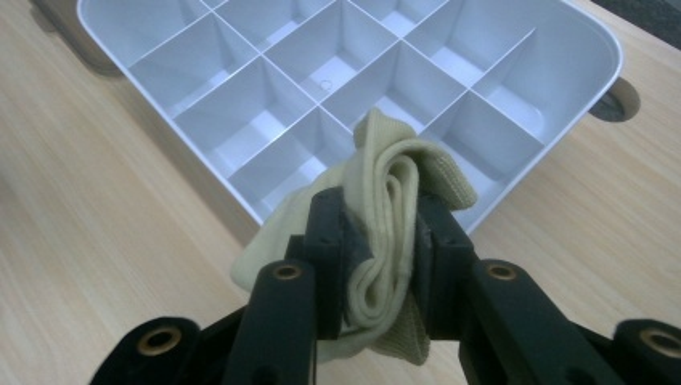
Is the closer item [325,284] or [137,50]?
[325,284]

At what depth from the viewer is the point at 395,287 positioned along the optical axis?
84 millimetres

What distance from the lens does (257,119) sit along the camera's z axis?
0.29 m

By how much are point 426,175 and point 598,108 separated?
0.27 m

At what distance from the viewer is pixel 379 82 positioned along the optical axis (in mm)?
268

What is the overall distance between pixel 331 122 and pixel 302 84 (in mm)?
87

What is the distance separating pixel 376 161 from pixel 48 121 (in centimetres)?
34.4

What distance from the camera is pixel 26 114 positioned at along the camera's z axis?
306mm

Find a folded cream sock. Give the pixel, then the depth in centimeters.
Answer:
(386,193), 8.7 centimeters

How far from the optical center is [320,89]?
29.7cm

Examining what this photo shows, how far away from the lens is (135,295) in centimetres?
24.8

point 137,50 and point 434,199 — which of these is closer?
point 434,199

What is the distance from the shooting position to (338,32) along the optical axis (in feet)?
0.94

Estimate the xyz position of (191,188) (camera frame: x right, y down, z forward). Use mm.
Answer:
(-116, -3, 274)

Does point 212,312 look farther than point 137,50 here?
No

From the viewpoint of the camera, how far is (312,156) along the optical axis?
272 millimetres

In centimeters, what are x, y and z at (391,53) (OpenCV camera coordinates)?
(3.7, -9.9, 24.8)

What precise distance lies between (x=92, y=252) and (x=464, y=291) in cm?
28.5
